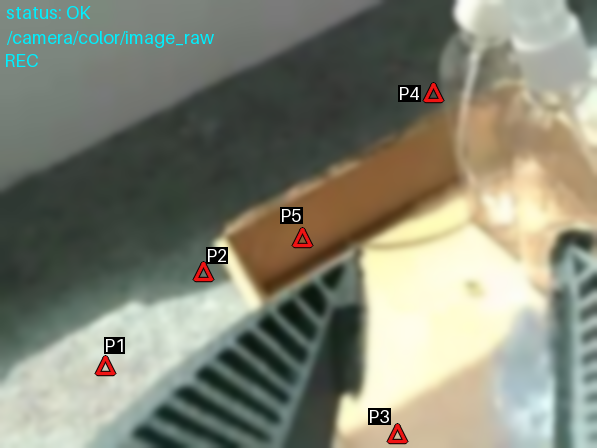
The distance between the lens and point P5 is 371 millimetres.
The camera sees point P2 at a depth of 396 millimetres.
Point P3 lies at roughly 321 millimetres from the camera.
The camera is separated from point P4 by 430 millimetres.
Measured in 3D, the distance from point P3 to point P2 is 122 millimetres.
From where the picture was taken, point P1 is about 378 millimetres away.
